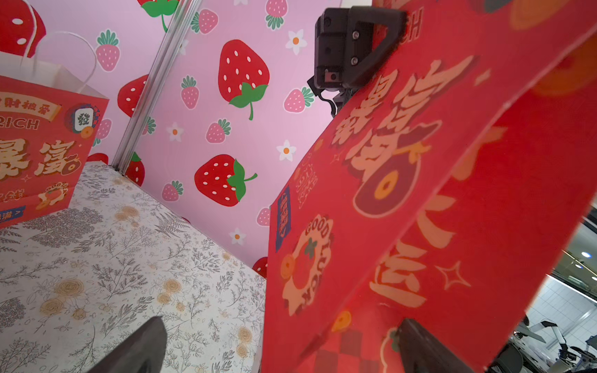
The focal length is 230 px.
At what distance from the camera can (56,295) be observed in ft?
1.206

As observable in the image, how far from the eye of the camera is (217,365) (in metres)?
0.432

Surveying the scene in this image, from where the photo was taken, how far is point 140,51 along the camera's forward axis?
0.652 metres

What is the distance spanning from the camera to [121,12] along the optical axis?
559 millimetres

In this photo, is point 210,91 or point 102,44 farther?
point 210,91

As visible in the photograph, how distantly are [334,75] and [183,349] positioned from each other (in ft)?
1.643

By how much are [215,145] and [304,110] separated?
30.7cm

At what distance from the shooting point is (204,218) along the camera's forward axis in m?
0.805

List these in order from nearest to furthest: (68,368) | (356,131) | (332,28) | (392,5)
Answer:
(356,131)
(392,5)
(332,28)
(68,368)

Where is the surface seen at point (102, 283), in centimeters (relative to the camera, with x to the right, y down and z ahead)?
(-37.9, 17.5, 43.0)

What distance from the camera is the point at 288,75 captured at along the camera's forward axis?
0.702m

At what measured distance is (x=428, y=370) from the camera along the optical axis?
8.2 cm

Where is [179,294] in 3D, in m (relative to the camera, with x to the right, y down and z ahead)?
(-0.269, 0.229, 0.509)

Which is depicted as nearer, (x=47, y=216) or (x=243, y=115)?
(x=47, y=216)

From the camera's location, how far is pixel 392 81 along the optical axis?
165mm

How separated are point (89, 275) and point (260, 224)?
451 mm

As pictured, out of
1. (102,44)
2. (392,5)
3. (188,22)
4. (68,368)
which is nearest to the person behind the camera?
(392,5)

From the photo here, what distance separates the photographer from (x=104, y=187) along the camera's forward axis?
0.644 meters

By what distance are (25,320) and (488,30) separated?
22.96 inches

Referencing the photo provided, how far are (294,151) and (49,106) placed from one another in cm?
53.8

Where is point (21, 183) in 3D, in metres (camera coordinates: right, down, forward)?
(-0.487, -0.006, 0.387)

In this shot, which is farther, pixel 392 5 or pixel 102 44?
pixel 102 44

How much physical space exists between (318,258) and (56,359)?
44.5 cm
